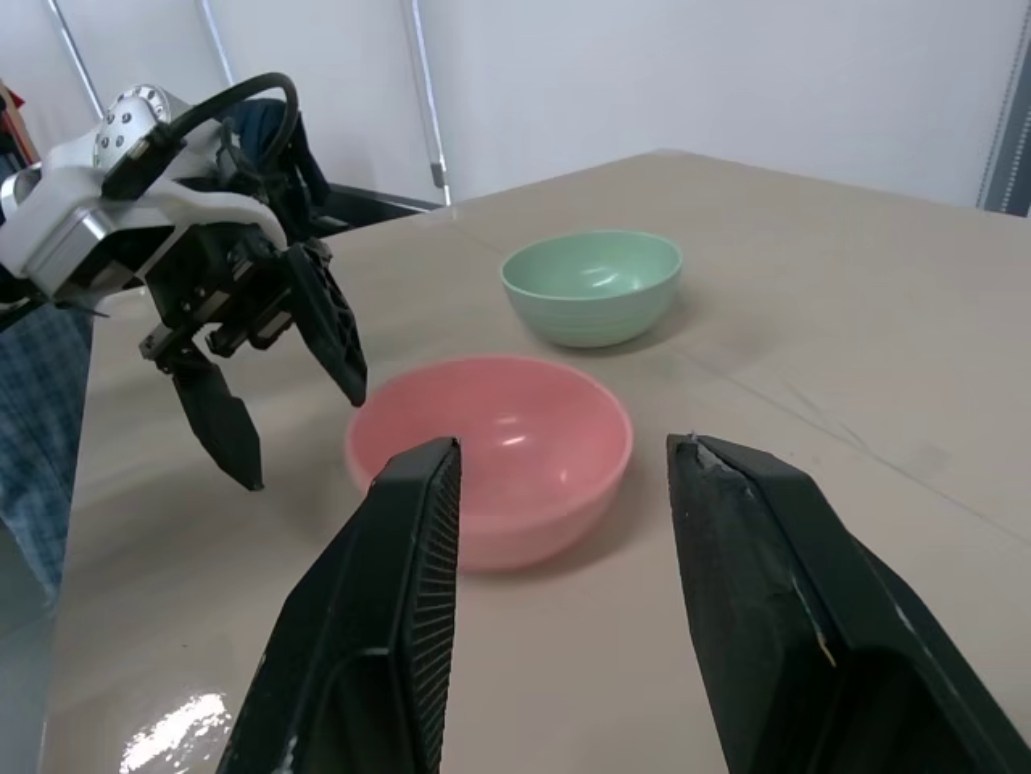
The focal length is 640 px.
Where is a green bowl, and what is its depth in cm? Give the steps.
Pixel: (617, 299)
Edges: (509, 299), (677, 280)
Size in the image = √((677 − 509)² + (299 − 280)²) = 169 px
Actual size ≈ 11.0 cm
Distance = focal length × actual size ÷ size in the image = 640 × 11.0 ÷ 169 = 41.7 cm
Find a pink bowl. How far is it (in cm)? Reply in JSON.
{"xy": [545, 436], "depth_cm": 33.7}
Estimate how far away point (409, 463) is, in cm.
8.5
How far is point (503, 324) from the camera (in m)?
0.492
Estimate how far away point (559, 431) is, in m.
0.332
